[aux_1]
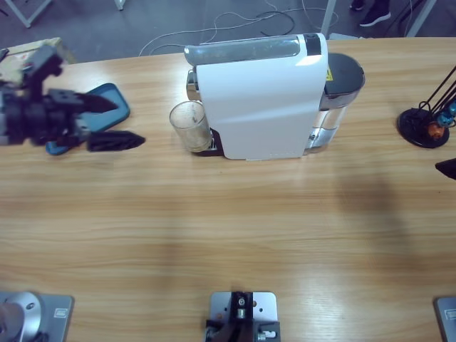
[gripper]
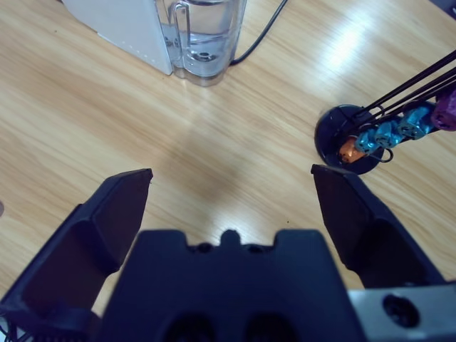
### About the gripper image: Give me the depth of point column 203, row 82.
Approximately 30.6 centimetres.

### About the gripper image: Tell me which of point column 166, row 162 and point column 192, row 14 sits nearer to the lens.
Point column 192, row 14.

